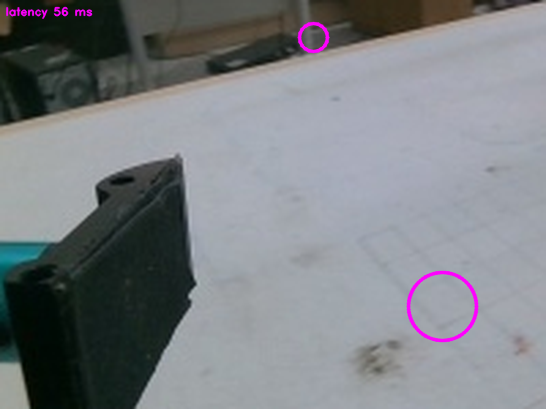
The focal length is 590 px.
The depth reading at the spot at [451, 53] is 51.2 centimetres.
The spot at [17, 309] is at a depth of 6.9 centimetres.
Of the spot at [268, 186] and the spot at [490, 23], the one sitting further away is the spot at [490, 23].
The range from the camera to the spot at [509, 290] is 25.1 centimetres.
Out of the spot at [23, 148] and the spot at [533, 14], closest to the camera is the spot at [23, 148].
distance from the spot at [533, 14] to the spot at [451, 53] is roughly 14.8 centimetres
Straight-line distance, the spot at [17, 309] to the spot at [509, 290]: 22.5 centimetres.
